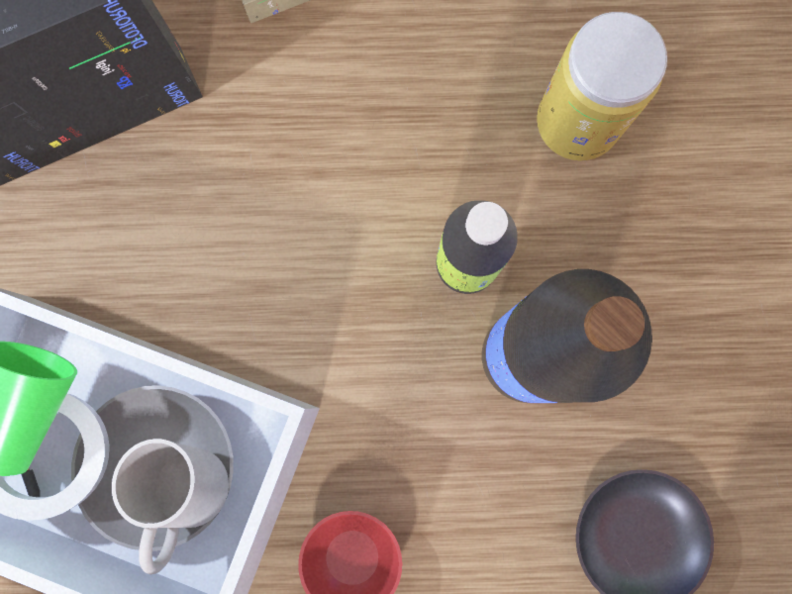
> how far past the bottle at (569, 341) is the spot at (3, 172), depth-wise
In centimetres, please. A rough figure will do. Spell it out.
twenty-eight centimetres
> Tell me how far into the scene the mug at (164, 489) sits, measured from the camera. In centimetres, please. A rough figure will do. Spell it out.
seventy centimetres
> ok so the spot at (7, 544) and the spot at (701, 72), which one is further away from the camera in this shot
the spot at (701, 72)
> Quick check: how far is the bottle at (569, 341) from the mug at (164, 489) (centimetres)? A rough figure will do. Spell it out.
forty centimetres
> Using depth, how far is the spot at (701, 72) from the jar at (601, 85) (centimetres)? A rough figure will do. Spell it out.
twenty-two centimetres
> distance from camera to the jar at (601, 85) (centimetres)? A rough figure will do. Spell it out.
sixty-three centimetres
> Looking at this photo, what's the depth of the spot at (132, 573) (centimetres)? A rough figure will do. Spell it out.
seventy centimetres
